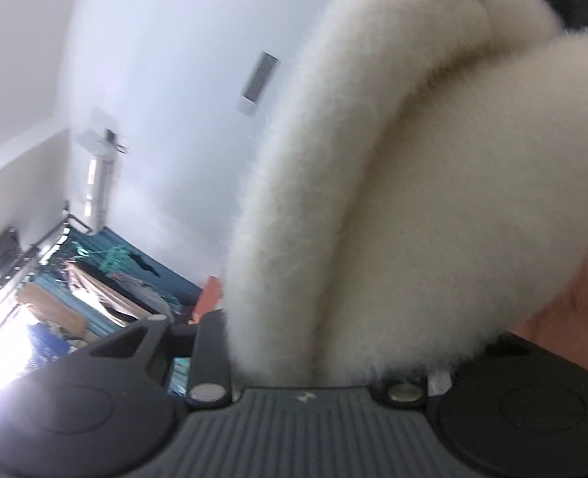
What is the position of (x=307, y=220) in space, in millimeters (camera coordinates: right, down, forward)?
(3, -3, 64)

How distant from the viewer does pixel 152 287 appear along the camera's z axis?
6.504ft

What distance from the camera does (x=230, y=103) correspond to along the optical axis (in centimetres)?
170.1

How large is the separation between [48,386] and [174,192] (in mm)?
2235

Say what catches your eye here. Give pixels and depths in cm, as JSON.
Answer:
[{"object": "wall", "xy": [166, 70], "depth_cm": 162.4}, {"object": "garment", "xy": [416, 206], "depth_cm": 6.3}]

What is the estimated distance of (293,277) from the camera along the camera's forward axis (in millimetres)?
67

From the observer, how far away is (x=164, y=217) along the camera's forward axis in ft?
7.478

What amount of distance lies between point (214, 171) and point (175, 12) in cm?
98.0

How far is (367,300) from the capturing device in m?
0.067

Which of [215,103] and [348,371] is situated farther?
[215,103]

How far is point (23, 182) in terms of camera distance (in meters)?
1.693

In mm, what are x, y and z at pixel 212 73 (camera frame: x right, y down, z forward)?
(-442, -874, 1607)

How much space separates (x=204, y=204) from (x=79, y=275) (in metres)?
0.936

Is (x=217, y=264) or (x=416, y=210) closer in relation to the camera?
(x=416, y=210)

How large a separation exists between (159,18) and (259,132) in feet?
2.901

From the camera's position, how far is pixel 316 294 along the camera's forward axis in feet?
0.224

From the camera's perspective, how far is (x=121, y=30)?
1.491 metres
